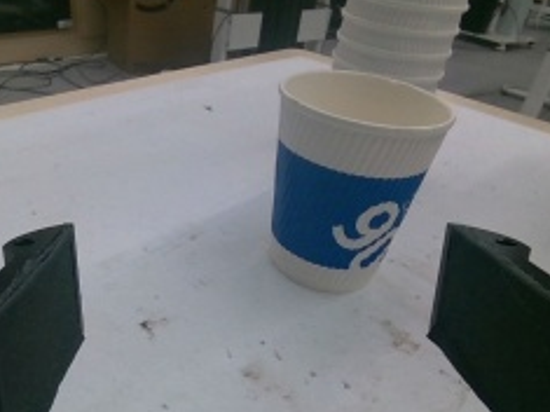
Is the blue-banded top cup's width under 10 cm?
yes
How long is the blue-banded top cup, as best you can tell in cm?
10.7 cm
